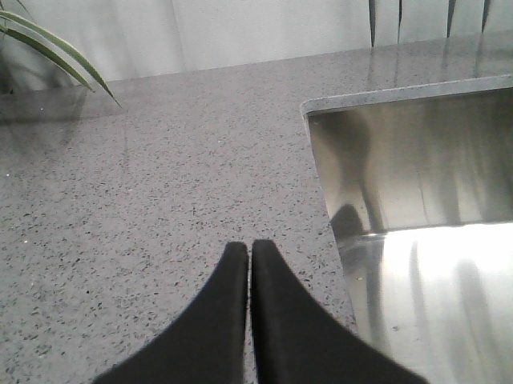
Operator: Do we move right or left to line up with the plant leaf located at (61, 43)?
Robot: Left.
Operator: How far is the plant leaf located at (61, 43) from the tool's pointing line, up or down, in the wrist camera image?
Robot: Up by 4.8 centimeters.
